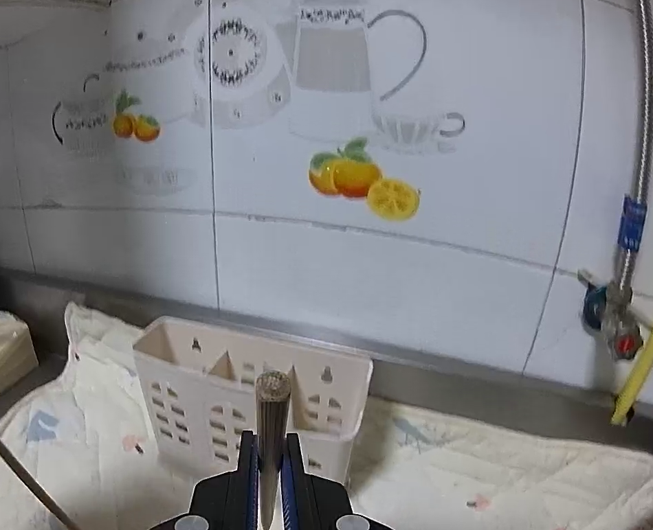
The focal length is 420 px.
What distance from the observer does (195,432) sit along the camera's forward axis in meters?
0.327

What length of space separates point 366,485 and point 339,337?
15.1 centimetres

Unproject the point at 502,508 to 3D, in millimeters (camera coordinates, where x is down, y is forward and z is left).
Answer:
(229, 346, -186)

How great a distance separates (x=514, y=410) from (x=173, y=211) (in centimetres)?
40.7

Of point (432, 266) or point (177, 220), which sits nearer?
point (432, 266)

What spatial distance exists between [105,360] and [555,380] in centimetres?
52.3

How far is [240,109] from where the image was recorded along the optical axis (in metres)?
0.376

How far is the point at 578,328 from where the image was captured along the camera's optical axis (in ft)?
1.157

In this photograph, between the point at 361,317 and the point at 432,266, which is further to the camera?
the point at 361,317

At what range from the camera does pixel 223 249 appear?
0.434 metres

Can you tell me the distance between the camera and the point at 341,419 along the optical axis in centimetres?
34.8

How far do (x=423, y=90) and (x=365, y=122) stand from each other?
59 mm

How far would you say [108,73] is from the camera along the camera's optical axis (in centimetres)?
39.3

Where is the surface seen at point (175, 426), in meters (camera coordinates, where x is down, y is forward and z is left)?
(0.140, 0.334, 0.131)

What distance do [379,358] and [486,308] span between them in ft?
0.373

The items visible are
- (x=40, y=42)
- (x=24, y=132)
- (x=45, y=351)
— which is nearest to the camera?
(x=40, y=42)

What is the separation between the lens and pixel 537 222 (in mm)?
337

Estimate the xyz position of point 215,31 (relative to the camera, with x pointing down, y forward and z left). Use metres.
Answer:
(-0.229, 0.353, 0.095)

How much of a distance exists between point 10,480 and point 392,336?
0.430 metres

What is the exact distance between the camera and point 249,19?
34.1 centimetres

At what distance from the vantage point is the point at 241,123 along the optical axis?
0.381 metres

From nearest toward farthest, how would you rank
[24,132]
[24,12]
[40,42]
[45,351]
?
[24,12], [40,42], [24,132], [45,351]

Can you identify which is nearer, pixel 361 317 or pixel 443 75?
pixel 443 75
